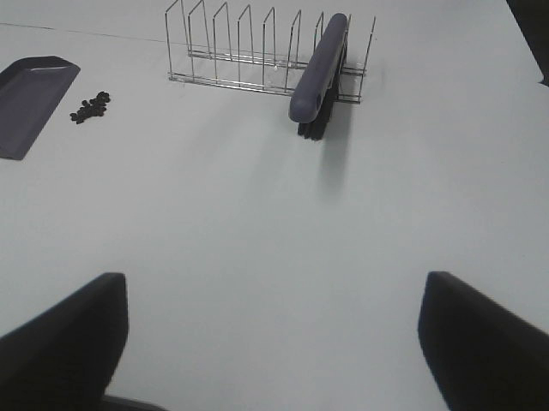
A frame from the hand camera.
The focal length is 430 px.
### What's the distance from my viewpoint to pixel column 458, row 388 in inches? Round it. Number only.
4

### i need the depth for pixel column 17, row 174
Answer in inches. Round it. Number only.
20

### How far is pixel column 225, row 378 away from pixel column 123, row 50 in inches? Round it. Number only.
23

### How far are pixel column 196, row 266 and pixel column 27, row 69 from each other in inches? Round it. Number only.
18

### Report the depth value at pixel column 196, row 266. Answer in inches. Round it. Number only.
17

